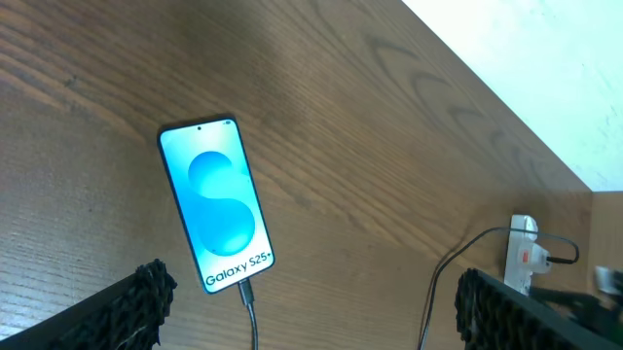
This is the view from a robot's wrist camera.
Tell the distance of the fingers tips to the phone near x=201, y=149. Something like 23.3 centimeters.
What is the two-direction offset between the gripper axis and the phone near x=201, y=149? It's 10.4 centimeters left and 3.6 centimeters down in the gripper's frame.
